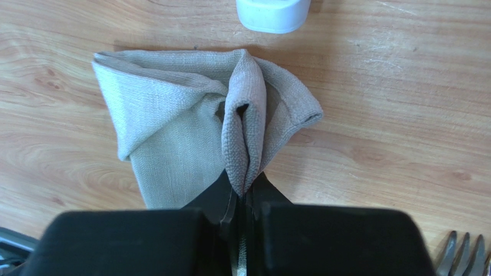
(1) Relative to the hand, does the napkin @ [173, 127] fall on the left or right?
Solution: Left.
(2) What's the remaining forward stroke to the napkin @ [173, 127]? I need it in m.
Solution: 0.026m.
